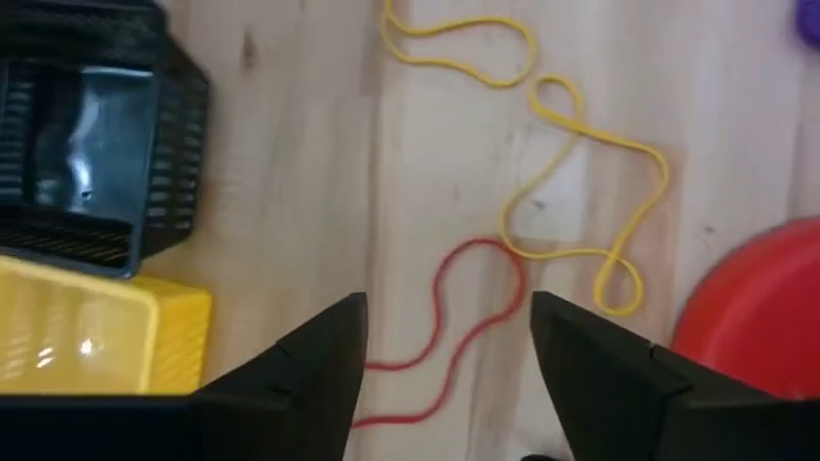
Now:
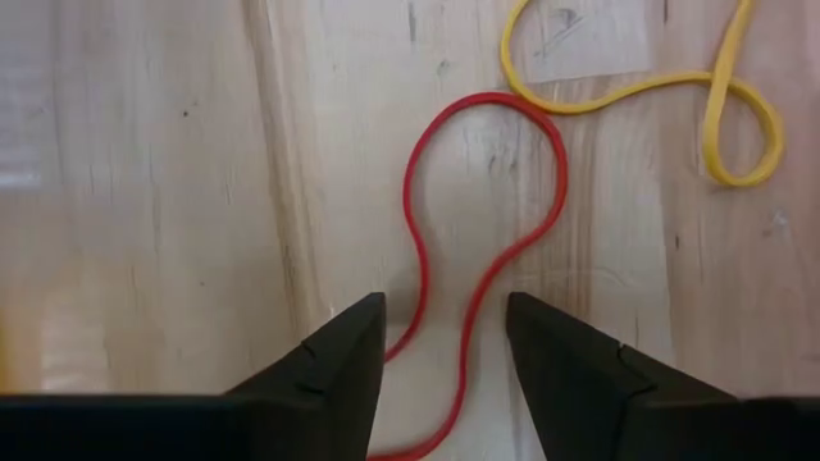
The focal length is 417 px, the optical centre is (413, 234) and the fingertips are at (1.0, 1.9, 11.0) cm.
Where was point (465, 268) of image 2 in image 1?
[461, 325]
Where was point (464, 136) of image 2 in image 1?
[472, 257]
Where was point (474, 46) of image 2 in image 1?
[486, 211]
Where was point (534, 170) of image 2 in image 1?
[506, 283]
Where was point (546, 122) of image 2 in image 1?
[517, 259]
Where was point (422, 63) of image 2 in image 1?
[457, 213]
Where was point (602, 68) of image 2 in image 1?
[553, 236]
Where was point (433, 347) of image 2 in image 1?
[436, 362]
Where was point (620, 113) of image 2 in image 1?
[558, 263]
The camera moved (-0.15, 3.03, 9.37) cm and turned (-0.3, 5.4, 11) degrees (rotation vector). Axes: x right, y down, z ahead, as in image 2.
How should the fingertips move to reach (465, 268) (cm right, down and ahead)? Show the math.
Same point in image 1: (461, 325)
Lens distortion: small
Without the rotation = (461, 325) rotated by (0.3, -5.4, -11) degrees = (438, 315)
Parallax in y = 315 − 268 = 47 px
Pixels from centre = 315 − 234 = 81 px
Depth = (focal length × move down − pixels from centre × move ahead) / parallax = (417 × 3.03 − 81 × 9.37) / 47 = (1263.51 − 758.97) / 47 = 504.54 / 47 = 10.7 cm
Right of the camera = (x − centre x) × depth / focal length = (465 − 413) × 10.7 / 417 = 1.3 cm
Down from the camera = (y − centre y) × depth / focal length = (268 − 234) × 10.7 / 417 = 0.9 cm
From the fingertips = (right, down, depth) − fingertips = (1.3, 0.9, 10.7) − (1.0, 1.9, 11.0) = (0.3, -1.0, -0.3) cm
Between the fingers? maybe
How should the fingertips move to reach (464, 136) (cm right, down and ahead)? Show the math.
Same point in image 1: (472, 257)
Lens distortion: small
Without the rotation = (472, 257) rotated by (0.3, -5.4, -11) degrees = (436, 247)
Parallax in y = 247 − 136 = 111 px
Pixels from centre = 247 − 234 = 13 px
Depth = (focal length × move down − pixels from centre × move ahead) / parallax = (417 × 3.03 − 13 × 9.37) / 111 = (1263.51 − 121.81) / 111 = 1141.7 / 111 = 10.3 cm
Right of the camera = (x − centre x) × depth / focal length = (464 − 413) × 10.3 / 417 = 1.3 cm
Down from the camera = (y − centre y) × depth / focal length = (136 − 234) × 10.3 / 417 = -2.4 cm
From the fingertips = (right, down, depth) − fingertips = (1.3, -2.4, 10.3) − (1.0, 1.9, 11.0) = (0.3, -4.3, -0.7) cm
Between the fingers? no
